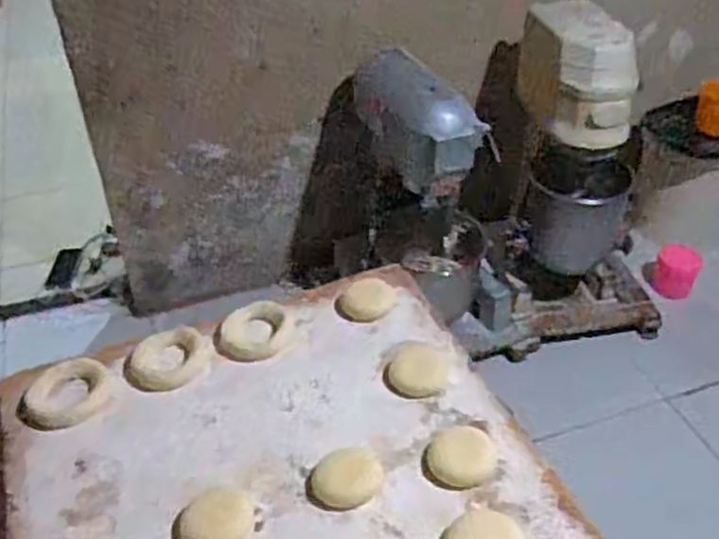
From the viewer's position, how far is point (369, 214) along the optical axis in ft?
6.564

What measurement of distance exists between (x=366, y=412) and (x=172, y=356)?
196 mm

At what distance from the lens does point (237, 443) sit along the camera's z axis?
62.7 cm

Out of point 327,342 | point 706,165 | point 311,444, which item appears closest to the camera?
point 311,444

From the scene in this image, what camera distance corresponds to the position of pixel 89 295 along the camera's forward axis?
84.51 inches

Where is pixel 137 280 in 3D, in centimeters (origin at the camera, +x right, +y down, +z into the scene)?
(-62.1, 3.0, 206.0)

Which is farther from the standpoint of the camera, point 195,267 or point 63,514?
point 195,267

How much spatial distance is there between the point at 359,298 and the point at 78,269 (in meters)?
1.640

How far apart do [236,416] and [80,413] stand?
139mm

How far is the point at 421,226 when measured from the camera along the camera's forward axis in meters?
1.910

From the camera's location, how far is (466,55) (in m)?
2.162

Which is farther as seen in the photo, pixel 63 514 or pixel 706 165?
pixel 706 165

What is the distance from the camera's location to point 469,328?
1928 millimetres

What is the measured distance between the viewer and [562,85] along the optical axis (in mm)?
1807

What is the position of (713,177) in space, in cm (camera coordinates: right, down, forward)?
(116.5, -30.3, 241.9)

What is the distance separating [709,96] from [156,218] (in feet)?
5.790

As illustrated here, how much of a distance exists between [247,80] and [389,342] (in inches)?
55.61

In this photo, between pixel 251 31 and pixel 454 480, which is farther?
pixel 251 31

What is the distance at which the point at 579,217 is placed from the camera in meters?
1.908

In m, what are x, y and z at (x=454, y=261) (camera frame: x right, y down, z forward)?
(0.245, -0.021, 1.894)

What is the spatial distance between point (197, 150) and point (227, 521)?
1564mm

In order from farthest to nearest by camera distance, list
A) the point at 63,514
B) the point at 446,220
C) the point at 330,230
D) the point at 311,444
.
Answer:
the point at 330,230
the point at 446,220
the point at 311,444
the point at 63,514

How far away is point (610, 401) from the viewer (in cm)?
194.5
